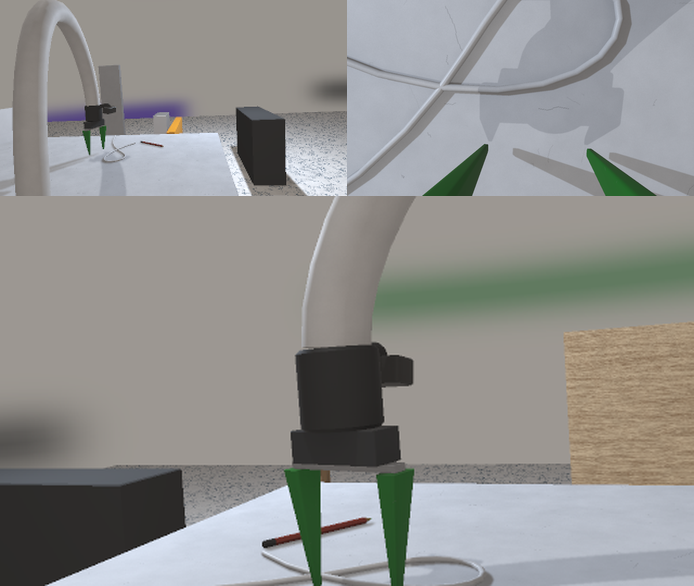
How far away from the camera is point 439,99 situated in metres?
0.172

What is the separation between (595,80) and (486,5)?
99 mm

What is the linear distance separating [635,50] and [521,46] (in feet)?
0.284

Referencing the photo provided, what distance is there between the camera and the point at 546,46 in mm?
163

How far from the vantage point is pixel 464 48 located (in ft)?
0.526

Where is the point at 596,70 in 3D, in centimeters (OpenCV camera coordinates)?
(5.9, -2.1, 16.5)

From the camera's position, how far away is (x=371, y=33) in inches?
6.47

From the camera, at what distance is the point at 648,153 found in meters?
0.175

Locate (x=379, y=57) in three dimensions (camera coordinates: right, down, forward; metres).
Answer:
(-0.106, -0.031, 0.167)

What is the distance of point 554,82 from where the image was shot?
0.532 ft

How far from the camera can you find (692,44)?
0.159 meters

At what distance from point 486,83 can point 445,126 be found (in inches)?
1.88

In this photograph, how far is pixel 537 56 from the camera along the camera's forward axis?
16.4 cm

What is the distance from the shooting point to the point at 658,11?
0.156 m

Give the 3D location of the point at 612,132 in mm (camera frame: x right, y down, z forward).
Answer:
(74, 28, 173)
